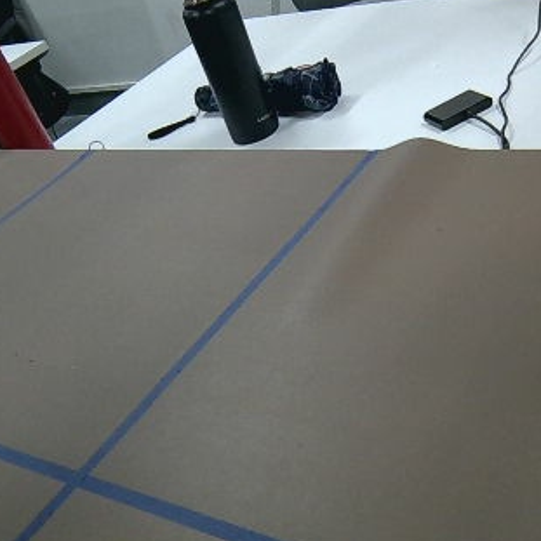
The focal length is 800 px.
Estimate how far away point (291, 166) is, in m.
0.765
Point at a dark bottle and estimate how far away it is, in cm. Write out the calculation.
Position in the image: (213, 16)
Opposite edges: (202, 60), (249, 43)
Size in pixels = √((249 − 202)² + (60 − 43)²) = 50 px
True size ≈ 6.5 cm
Distance = focal length × true size / size in pixels = 800 × 6.5 / 50 = 104.0 cm
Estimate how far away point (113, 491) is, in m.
0.487
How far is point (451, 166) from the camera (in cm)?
67.2
